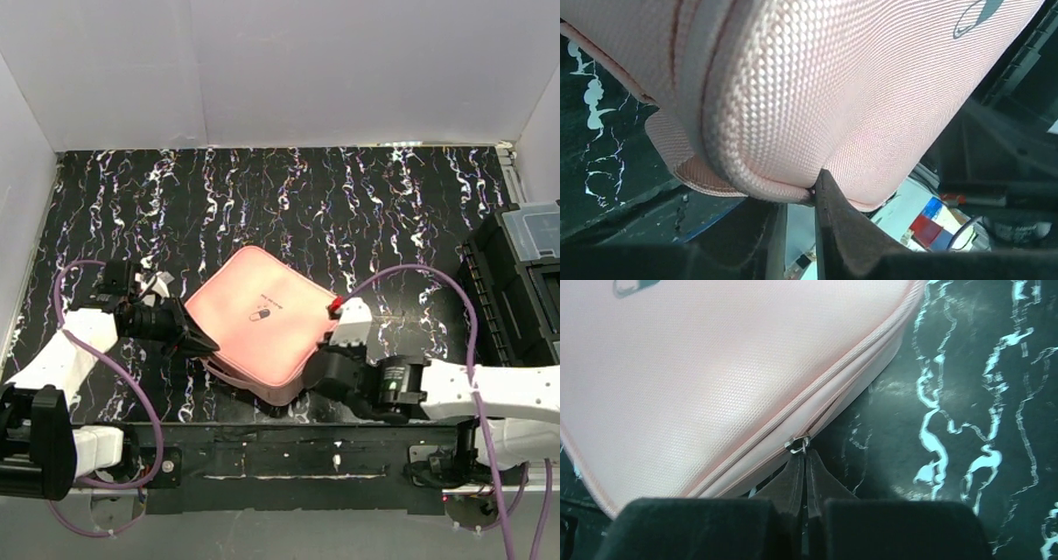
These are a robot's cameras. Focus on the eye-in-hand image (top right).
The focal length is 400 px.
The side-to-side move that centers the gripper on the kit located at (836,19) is 1 centimetre to the right.
